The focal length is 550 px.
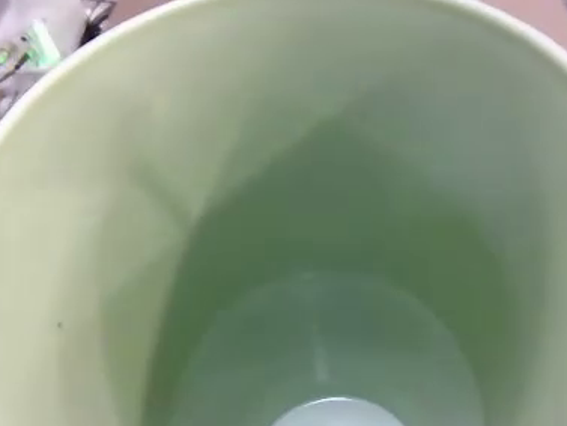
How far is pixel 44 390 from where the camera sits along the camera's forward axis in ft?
0.301

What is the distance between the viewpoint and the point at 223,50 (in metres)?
0.121

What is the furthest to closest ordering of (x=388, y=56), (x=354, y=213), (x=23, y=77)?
(x=23, y=77) → (x=354, y=213) → (x=388, y=56)

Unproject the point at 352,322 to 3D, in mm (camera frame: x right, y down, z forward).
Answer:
(21, 33, 162)

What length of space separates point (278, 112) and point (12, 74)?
84.7cm

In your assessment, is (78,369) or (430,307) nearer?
(78,369)

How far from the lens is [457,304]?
140mm

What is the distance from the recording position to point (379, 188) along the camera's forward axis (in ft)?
0.455

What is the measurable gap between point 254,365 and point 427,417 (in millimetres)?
56

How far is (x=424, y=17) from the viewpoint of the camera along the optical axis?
10.9cm

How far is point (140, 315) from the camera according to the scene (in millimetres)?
134

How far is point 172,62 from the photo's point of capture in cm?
11.8

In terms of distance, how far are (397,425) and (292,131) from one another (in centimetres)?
9.6

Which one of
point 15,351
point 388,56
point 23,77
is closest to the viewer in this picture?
point 15,351

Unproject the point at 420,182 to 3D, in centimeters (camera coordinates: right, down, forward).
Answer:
(3.4, -0.8, 13.1)

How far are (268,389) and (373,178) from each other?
0.075 meters

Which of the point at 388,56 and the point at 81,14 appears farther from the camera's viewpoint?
the point at 81,14

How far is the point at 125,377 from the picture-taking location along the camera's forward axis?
0.415 ft

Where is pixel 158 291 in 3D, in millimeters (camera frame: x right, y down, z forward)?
(-33, 20, 138)

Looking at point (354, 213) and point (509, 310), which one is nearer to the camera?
point (509, 310)

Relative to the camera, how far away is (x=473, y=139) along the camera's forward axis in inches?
4.54

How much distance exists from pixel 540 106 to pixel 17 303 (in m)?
0.107

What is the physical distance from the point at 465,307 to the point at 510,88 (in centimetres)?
6.2
